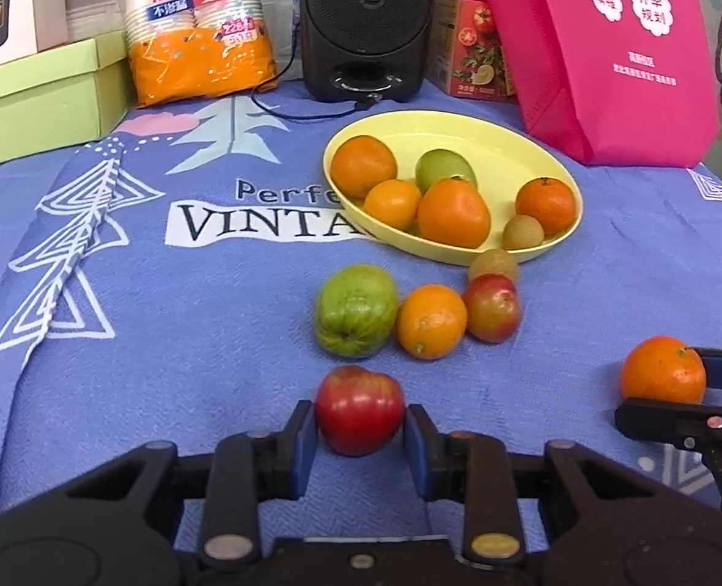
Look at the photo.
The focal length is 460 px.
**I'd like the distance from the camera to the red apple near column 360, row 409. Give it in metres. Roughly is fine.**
0.14 metres

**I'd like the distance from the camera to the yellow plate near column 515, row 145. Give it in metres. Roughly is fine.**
0.35 metres

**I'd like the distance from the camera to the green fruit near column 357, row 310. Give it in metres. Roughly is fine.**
0.19 metres

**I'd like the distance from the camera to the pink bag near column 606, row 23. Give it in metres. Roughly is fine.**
0.35 metres

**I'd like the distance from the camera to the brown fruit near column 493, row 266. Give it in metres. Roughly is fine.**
0.23 metres

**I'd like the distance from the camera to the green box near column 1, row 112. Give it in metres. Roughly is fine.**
0.29 metres

